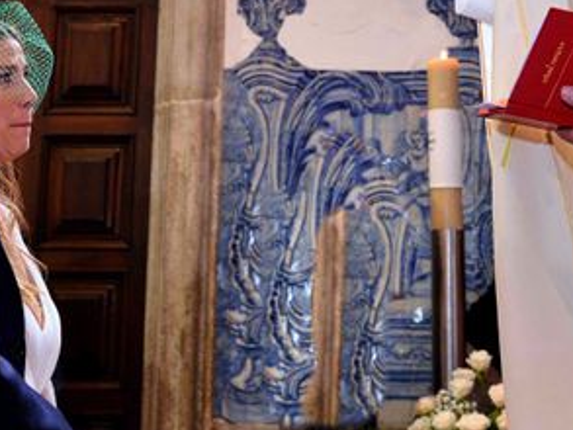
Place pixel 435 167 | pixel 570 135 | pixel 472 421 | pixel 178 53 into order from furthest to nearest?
pixel 178 53, pixel 435 167, pixel 472 421, pixel 570 135

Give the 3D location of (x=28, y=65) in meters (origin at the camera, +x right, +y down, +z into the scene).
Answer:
(-0.62, -0.36, 2.60)

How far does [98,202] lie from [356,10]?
1.59 m

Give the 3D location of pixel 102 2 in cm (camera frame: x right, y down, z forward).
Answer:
(-95, -110, 562)

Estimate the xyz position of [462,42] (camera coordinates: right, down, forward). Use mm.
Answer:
(861, -845, 5297)

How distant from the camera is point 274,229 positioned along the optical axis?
5.22 metres

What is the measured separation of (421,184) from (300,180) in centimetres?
58

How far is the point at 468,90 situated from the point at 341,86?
614mm

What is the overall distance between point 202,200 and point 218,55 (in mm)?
720

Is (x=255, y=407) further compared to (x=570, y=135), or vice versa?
(x=255, y=407)

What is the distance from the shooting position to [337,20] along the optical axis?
5.34 meters

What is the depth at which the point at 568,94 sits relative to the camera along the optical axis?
1.98 meters

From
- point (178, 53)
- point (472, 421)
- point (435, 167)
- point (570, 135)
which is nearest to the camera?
point (570, 135)

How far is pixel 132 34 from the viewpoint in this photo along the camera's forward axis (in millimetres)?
5595

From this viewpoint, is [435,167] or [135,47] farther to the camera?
[135,47]

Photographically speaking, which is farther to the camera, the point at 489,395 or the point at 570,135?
the point at 489,395

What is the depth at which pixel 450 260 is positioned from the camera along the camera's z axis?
14.5 feet

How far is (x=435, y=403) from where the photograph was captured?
13.5ft

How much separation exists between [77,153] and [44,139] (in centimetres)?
18

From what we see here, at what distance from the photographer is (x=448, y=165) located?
14.5 feet

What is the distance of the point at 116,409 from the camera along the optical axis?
5330mm

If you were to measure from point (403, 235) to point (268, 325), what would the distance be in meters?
0.76

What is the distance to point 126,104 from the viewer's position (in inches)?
217
